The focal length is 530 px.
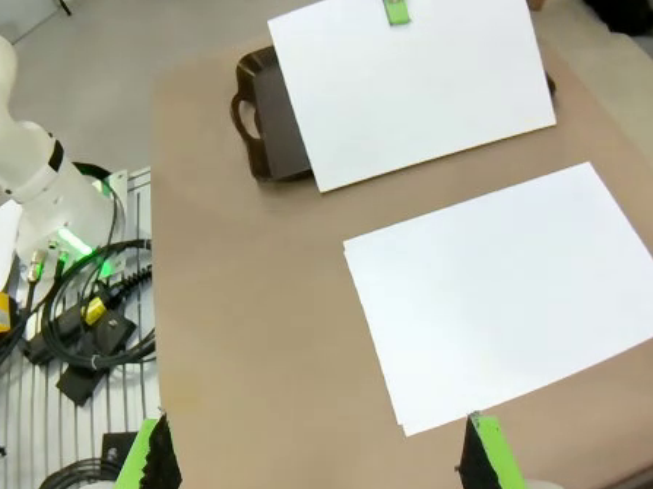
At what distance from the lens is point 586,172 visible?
54.0 cm

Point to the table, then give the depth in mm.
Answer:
(243,346), 522 mm

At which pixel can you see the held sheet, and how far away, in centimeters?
(417, 69), 56.5 centimeters

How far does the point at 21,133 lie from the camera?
0.65 meters

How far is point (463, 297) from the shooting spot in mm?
495

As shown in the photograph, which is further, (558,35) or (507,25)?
(558,35)

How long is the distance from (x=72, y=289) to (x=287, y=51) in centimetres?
51.7

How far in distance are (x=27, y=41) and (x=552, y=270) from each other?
4225 mm

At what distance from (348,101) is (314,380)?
0.30 m

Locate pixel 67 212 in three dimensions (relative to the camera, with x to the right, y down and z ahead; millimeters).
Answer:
(-407, -54, 764)

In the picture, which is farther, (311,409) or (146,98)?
(146,98)

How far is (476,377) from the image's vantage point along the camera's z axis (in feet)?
1.47

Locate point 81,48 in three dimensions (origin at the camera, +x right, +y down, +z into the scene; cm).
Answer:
(-156.4, -127.6, 297.9)

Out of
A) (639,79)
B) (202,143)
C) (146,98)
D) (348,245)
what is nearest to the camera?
(348,245)

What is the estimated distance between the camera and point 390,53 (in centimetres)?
56.0

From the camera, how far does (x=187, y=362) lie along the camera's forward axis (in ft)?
1.73

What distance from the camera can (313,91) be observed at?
57.5 centimetres

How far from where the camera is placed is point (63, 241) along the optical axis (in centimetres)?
78.0

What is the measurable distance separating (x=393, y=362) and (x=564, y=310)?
0.559 ft
